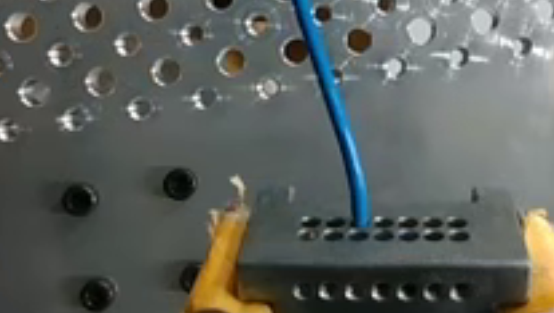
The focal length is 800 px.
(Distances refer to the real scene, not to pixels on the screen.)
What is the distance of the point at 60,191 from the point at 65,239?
1.5 centimetres

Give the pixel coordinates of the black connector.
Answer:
(384,252)

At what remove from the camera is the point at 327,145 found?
0.828 ft

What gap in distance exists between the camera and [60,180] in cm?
25.9

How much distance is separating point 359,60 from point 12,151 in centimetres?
11.0

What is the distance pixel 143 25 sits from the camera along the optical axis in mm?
252

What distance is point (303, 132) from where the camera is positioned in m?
0.253

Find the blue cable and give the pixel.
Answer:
(311, 20)

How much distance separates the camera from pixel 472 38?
0.805ft

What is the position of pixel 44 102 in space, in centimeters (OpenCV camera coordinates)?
(-7.1, -1.7, 25.7)

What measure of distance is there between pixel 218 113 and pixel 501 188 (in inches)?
3.65

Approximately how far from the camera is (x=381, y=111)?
25.0 cm

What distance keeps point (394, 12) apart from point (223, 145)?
68 mm

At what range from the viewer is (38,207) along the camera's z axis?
0.855 feet

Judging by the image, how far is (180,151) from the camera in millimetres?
256

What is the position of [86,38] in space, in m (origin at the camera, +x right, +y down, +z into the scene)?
(-0.057, -0.036, 0.253)
